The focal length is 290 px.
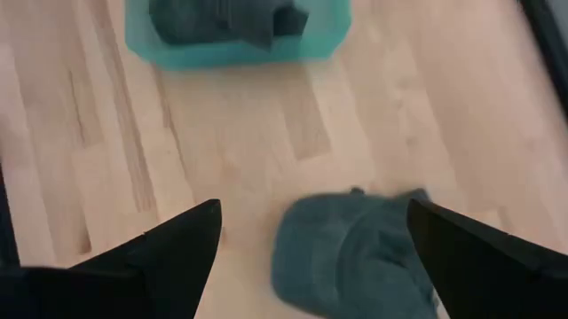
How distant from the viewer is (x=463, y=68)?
0.379m

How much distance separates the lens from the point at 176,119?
0.383 metres

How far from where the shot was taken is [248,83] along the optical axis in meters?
0.386

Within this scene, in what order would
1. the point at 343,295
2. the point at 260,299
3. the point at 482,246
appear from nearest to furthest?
the point at 482,246, the point at 343,295, the point at 260,299

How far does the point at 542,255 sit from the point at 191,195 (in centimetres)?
35.9

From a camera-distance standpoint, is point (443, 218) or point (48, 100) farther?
point (48, 100)

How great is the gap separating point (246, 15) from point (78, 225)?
1.121 ft

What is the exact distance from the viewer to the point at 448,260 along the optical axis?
0.082 m

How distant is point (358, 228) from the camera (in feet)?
1.078

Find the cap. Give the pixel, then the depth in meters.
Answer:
(351, 258), 0.315 meters

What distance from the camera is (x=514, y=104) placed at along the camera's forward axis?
37.1 centimetres

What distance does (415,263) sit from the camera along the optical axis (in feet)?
1.005

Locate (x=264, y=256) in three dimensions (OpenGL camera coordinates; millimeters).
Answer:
(-26, -122, -362)

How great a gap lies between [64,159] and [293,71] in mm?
333

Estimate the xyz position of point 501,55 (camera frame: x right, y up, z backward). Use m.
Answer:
(0.292, 0.143, -0.379)

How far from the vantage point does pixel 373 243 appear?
31.6 centimetres

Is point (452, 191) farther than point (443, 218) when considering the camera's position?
Yes

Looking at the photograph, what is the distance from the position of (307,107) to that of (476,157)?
229 mm
